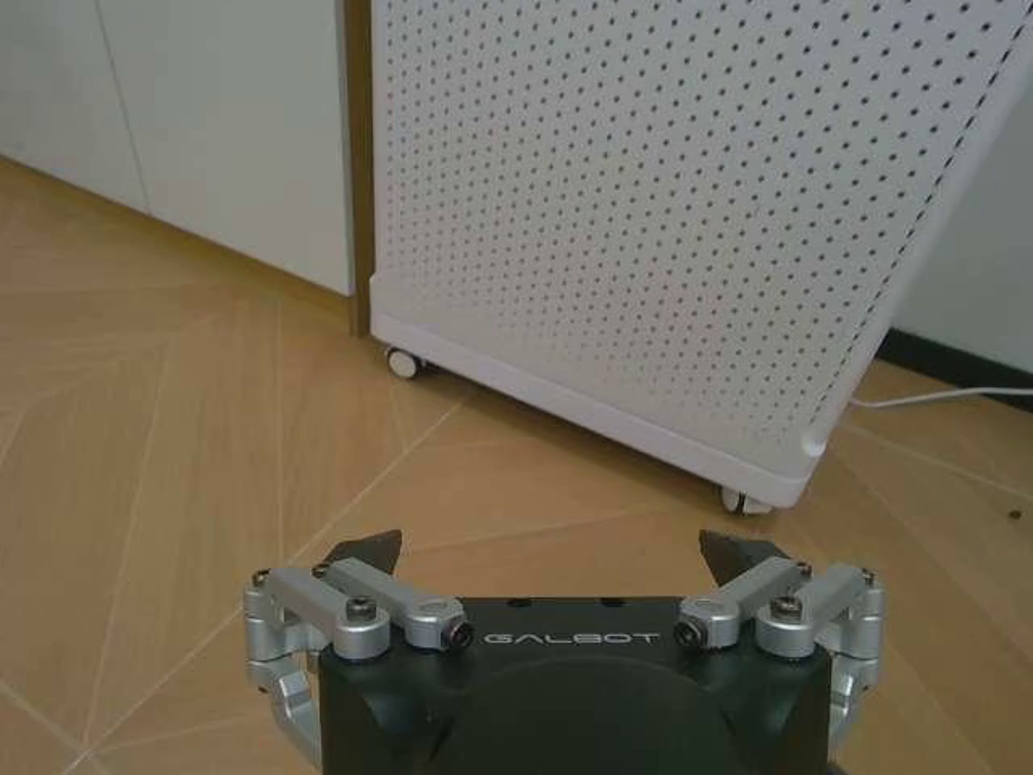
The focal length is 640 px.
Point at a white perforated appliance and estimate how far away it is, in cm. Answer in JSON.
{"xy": [662, 213], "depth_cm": 57.9}
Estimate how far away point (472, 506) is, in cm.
71.3
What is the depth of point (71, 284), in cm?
96.2
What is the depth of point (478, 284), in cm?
72.3
